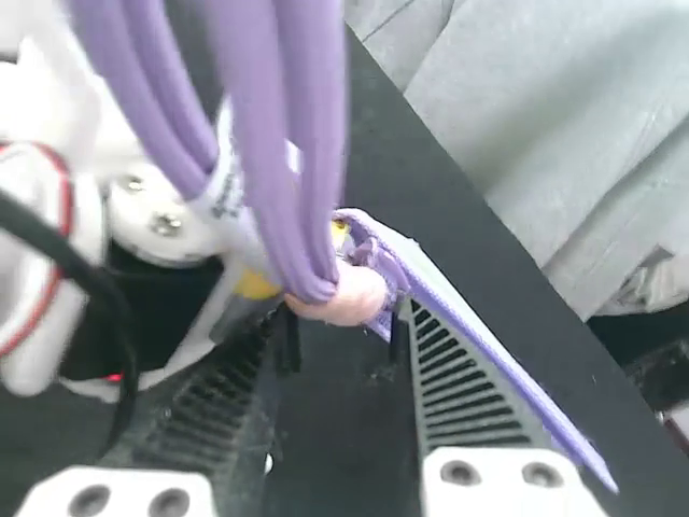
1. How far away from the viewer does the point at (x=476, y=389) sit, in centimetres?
Its depth is about 10.0 centimetres.
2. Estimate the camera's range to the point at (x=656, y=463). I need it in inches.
Somewhere near 14.9 inches.
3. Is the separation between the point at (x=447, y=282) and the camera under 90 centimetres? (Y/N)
Y
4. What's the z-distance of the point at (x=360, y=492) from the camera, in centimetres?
Somewhere near 25.4 centimetres.
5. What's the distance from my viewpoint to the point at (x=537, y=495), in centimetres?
7.3 centimetres from the camera.
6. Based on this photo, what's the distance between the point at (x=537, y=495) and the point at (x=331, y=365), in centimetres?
That's roughly 22.5 centimetres.
